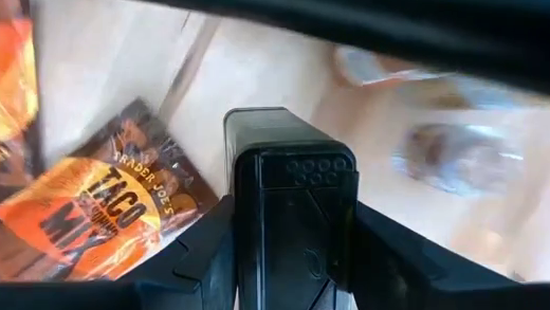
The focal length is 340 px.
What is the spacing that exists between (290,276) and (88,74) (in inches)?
7.00

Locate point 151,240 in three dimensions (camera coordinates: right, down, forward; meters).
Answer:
(-0.076, 0.052, 0.206)

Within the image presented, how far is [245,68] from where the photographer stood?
0.702 ft

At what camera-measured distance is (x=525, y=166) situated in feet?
0.834

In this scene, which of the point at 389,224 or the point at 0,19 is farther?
the point at 0,19

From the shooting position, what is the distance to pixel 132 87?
0.204m

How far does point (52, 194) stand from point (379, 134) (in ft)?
0.676

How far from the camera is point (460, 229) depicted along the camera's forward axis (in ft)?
0.823

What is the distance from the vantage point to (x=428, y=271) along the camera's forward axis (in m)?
0.063

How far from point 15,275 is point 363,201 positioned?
21.5 centimetres

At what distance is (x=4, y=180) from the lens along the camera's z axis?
0.197 metres

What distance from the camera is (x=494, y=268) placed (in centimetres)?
25.9

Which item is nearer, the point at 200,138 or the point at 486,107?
the point at 486,107

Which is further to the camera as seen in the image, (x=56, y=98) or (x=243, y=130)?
(x=56, y=98)

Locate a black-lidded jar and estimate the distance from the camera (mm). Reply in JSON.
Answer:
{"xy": [291, 214], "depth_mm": 87}

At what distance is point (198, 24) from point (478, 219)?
0.235 meters

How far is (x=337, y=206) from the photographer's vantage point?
0.293 feet

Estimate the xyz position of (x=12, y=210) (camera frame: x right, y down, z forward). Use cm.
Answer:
(-15.3, 3.2, 19.1)
